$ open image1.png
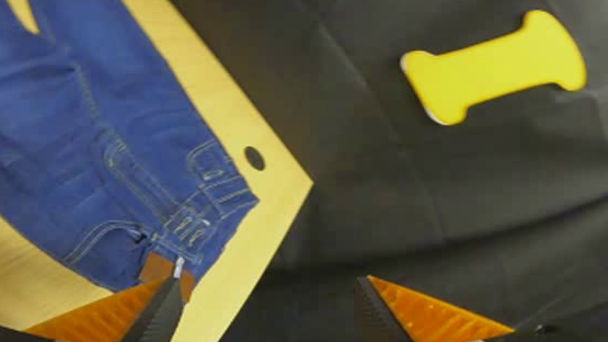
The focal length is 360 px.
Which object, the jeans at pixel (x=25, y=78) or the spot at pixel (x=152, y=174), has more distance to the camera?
spot at pixel (x=152, y=174)

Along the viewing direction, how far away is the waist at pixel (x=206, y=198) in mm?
440

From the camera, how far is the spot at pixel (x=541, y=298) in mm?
525

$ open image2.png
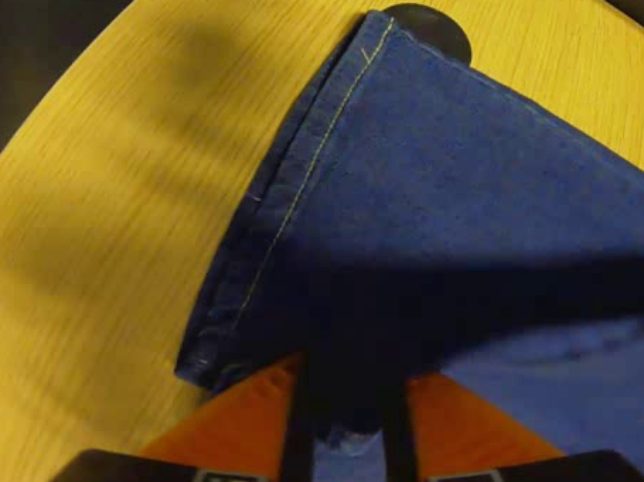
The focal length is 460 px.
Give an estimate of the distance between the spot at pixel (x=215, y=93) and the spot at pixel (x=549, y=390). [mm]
204

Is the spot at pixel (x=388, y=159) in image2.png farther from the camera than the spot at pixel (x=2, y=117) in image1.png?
No

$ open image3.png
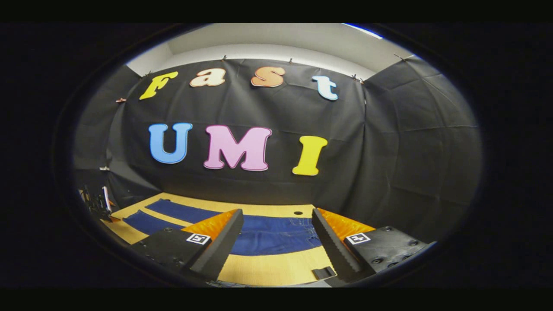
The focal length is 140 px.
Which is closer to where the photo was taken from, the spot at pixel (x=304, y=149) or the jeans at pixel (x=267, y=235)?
jeans at pixel (x=267, y=235)

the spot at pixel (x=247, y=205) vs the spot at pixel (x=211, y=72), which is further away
spot at pixel (x=247, y=205)

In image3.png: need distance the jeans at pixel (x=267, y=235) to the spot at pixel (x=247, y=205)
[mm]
347

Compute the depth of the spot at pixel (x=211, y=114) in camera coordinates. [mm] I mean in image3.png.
687

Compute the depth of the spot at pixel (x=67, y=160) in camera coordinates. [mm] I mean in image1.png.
292

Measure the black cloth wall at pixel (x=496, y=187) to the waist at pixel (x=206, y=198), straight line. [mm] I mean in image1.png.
523

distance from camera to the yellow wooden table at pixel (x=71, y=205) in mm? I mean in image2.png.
165

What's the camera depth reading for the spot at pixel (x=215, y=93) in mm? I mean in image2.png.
176

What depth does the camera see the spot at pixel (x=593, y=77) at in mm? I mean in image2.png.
205

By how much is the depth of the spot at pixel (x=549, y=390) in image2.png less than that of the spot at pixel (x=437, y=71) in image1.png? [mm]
384

